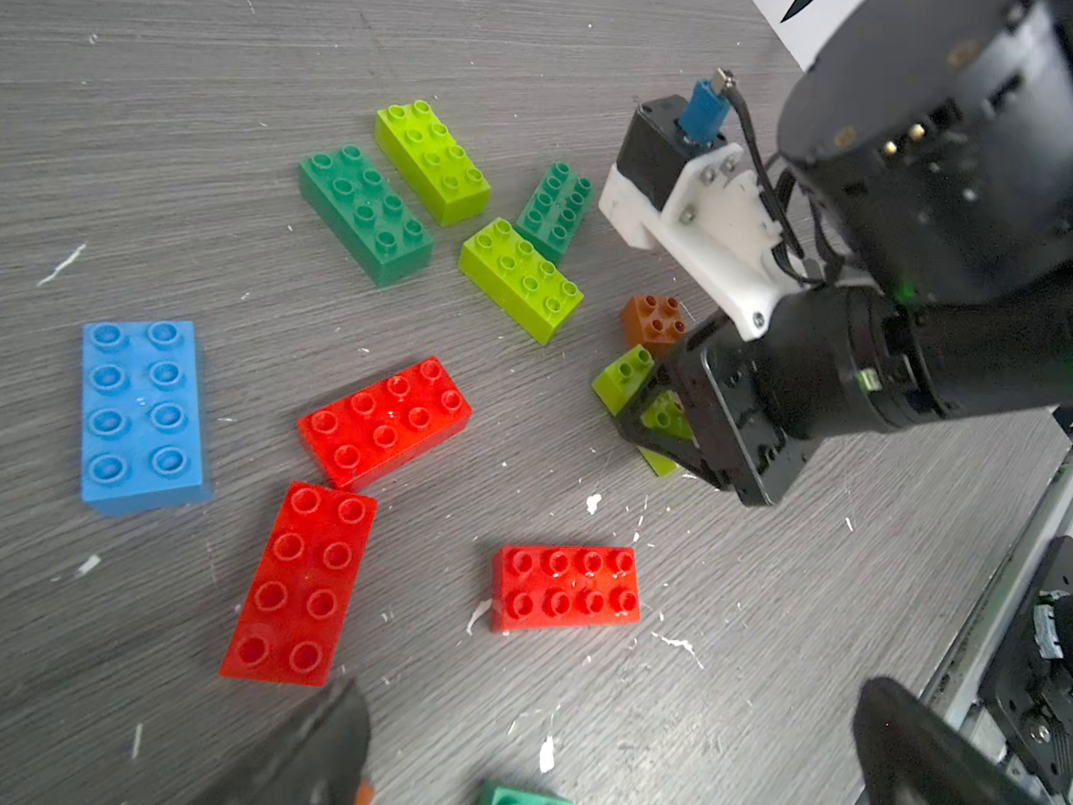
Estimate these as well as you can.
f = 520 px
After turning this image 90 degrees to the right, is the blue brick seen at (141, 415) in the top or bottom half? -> Top
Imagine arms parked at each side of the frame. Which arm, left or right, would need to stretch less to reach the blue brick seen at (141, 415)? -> Left
